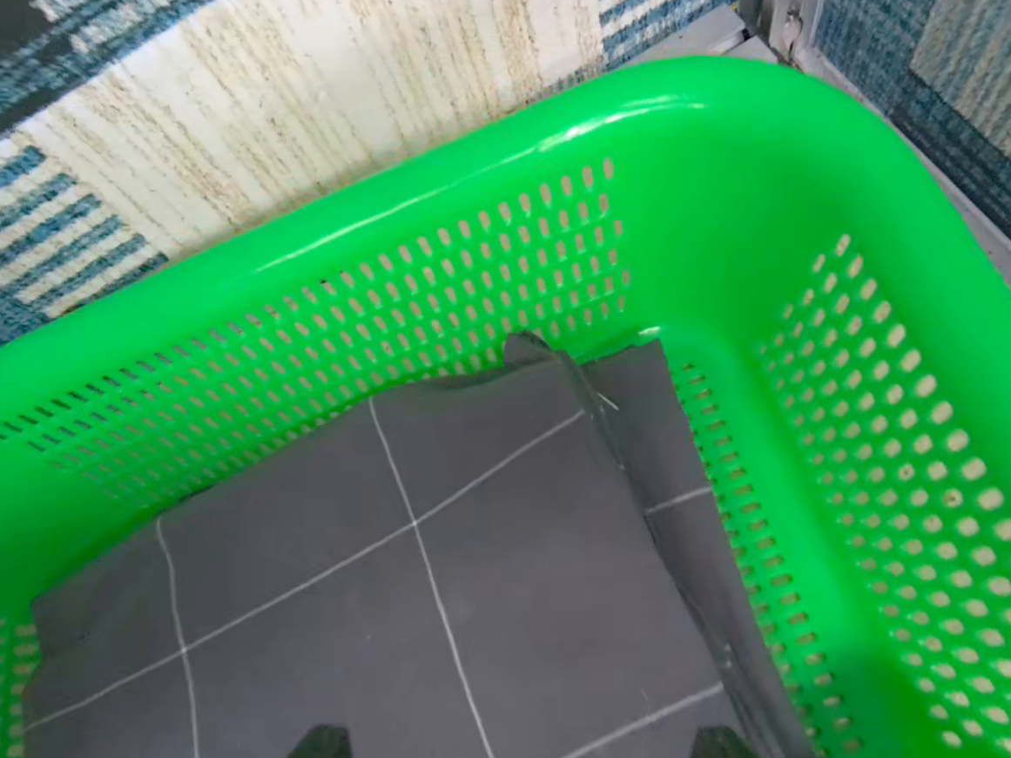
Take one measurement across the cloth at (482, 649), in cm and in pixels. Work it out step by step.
Actual span ≈ 27.3 cm
Opposite edges: (42, 652), (762, 648)
Apparent span = √((762 − 42)² + (652 − 648)²) = 720 px
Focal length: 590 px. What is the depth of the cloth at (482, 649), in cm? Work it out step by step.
Distance = focal length × actual span / apparent span = 590 × 27.3 / 720 = 22.4 cm
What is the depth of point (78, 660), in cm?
22.5
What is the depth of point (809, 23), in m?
0.318
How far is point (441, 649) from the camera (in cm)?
19.6
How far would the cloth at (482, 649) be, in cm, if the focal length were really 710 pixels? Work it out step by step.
Distance = focal length × actual span / apparent span = 710 × 27.3 / 720 = 26.9 cm
